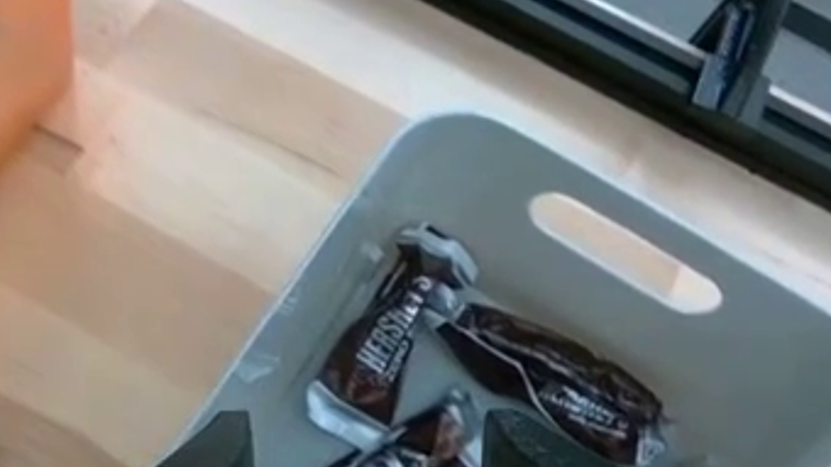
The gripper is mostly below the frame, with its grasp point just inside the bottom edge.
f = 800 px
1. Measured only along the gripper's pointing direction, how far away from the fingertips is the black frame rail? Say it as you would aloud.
nineteen centimetres
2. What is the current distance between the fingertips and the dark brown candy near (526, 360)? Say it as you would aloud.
fifteen centimetres
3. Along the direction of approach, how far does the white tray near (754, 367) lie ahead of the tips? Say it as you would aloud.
ten centimetres
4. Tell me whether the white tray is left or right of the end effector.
right
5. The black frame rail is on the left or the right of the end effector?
right
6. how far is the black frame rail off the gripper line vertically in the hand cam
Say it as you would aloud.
one centimetre up
